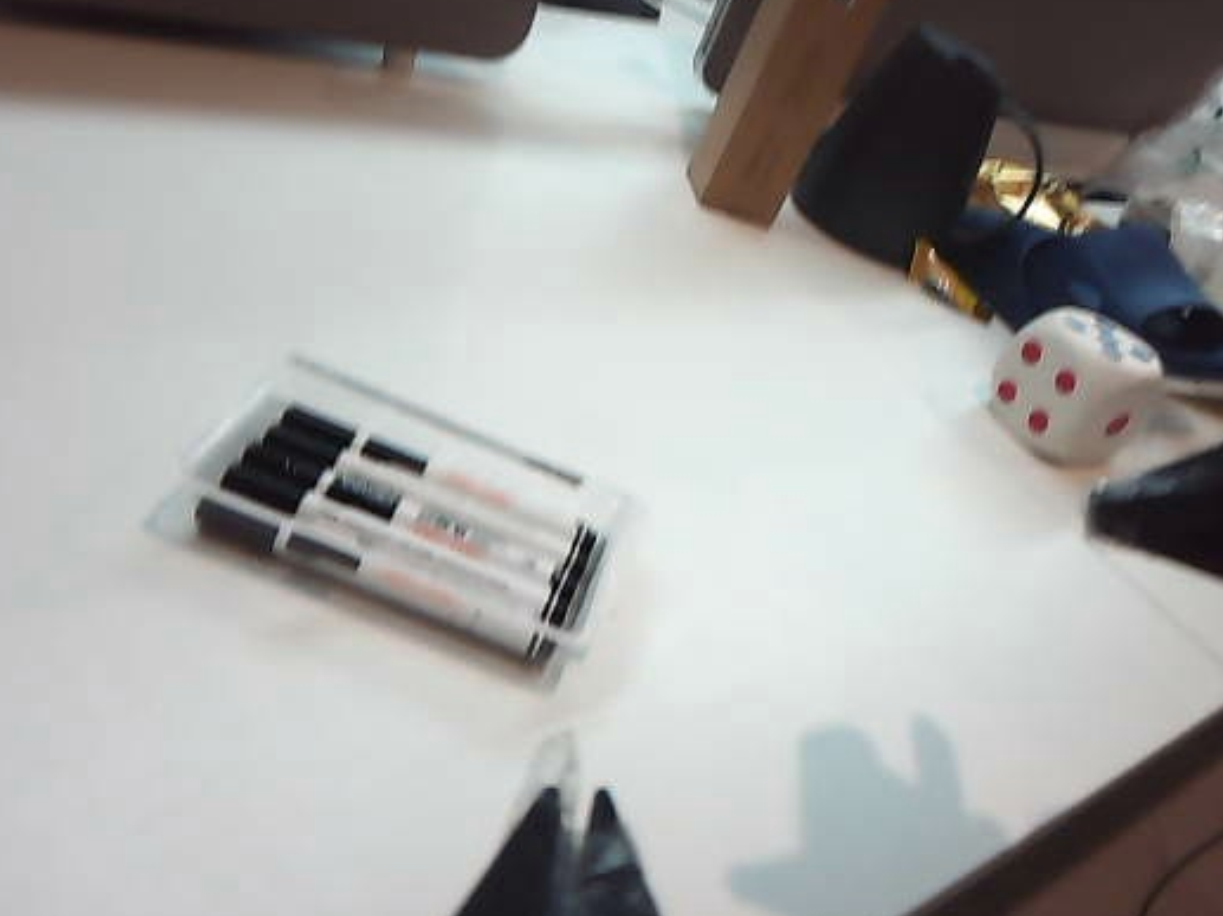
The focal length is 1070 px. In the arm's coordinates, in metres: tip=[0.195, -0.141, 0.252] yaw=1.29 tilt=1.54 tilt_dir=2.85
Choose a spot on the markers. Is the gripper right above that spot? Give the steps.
Markers: at (398, 514)
Where the gripper would land: below the image
Gap right in the image ≈ -0.043 m
Gap up in the image ≈ 0.283 m
Image right, in the arm's axes = (cos(yaw), sin(yaw)) = (cos(1.29), sin(1.29)) = (0.277, 0.961)
Image up, in the arm's axes = (-sin(yaw), cos(yaw)) = (-0.961, 0.277)
Move = gap right × image right + gap up × image up = -0.043 × (0.277, 0.961) + 0.283 × (-0.961, 0.277) = (-0.284, 0.037) m
New position = tip + move = (0.195, -0.141) + (-0.284, 0.037) = (-0.089, -0.104) m
Length of the move = √((-0.284)² + 0.037²) = 0.286 m
Lined up (within 0.02 m)? 0.286 ≥ 0.02, so no
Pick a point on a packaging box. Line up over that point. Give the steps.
Packaging box: at (254, 453)
Where the gripper would land: below the image
Gap right in the image ≈ -0.103 m
Gap up in the image ≈ 0.294 m
Image right, in the arm's axes = (cos(yaw), sin(yaw)) = (cos(1.29), sin(1.29)) = (0.277, 0.961)
Image up, in the arm's axes = (-sin(yaw), cos(yaw)) = (-0.961, 0.277)
Move = gap right × image right + gap up × image up = -0.103 × (0.277, 0.961) + 0.294 × (-0.961, 0.277) = (-0.311, -0.018) m
New position = tip + move = (0.195, -0.141) + (-0.311, -0.018) = (-0.116, -0.159) m
Length of the move = √((-0.311)² + (-0.018)²) = 0.312 m
Lined up before the move (within 0.02 m)? 0.312 ≥ 0.02, so no
